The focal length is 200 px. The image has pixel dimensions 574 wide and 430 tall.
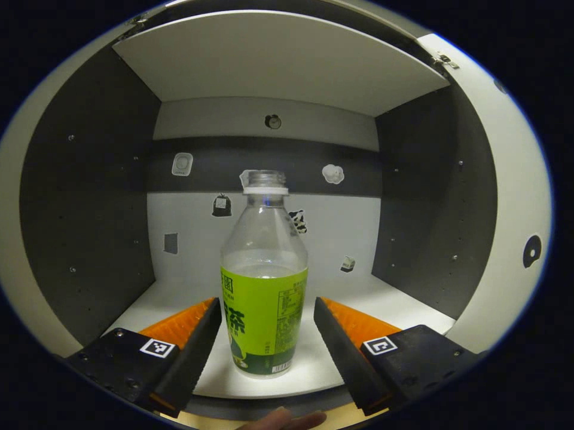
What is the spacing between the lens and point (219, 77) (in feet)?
0.754

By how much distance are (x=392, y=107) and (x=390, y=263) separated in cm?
37.8

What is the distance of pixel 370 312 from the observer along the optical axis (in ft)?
0.828

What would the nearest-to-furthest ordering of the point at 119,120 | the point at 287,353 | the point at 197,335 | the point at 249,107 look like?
the point at 197,335 < the point at 287,353 < the point at 119,120 < the point at 249,107

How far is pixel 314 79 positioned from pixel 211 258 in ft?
1.350

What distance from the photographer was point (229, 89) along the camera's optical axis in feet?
0.906

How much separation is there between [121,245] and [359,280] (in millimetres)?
456

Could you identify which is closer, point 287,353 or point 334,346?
point 334,346

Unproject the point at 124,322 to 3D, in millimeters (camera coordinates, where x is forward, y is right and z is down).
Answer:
(148, -219, 172)

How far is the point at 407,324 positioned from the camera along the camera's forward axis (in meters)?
0.200

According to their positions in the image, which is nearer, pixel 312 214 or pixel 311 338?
pixel 311 338

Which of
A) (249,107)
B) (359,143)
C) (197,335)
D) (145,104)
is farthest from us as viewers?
(359,143)

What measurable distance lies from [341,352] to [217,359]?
0.491 feet

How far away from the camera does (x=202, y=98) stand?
0.290 metres

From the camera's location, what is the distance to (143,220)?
27.2 cm

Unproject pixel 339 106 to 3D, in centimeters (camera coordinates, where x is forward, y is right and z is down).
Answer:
(34.8, 12.4, -27.2)

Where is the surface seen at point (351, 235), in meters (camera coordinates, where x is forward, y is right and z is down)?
(0.381, 0.135, 0.048)

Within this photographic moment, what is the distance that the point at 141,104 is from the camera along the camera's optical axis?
196mm

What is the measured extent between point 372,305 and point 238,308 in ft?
0.894

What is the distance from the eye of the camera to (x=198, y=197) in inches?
11.99

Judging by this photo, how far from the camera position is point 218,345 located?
16.7 centimetres

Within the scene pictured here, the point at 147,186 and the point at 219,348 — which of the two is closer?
the point at 219,348

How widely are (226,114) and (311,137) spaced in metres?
0.172
